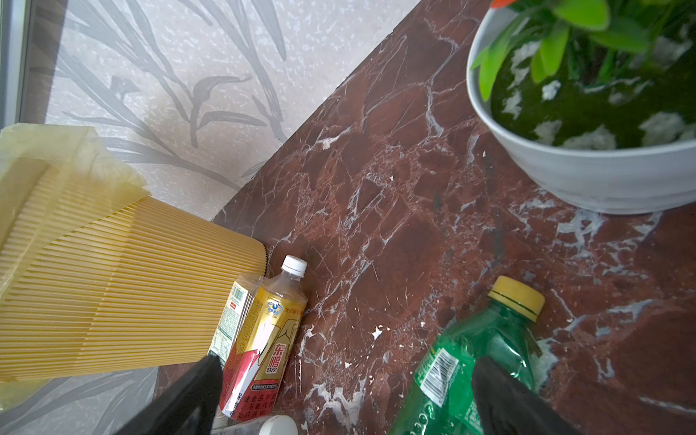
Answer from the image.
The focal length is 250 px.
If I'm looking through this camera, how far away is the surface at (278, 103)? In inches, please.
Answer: Close to 19.9 in.
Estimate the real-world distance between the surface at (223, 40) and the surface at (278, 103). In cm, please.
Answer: 12.6 cm
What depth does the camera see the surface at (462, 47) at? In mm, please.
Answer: It's about 302 mm away.
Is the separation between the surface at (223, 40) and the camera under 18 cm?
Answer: no
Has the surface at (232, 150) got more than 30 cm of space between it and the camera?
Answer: yes
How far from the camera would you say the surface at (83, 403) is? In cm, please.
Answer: The depth is 58.5 cm.
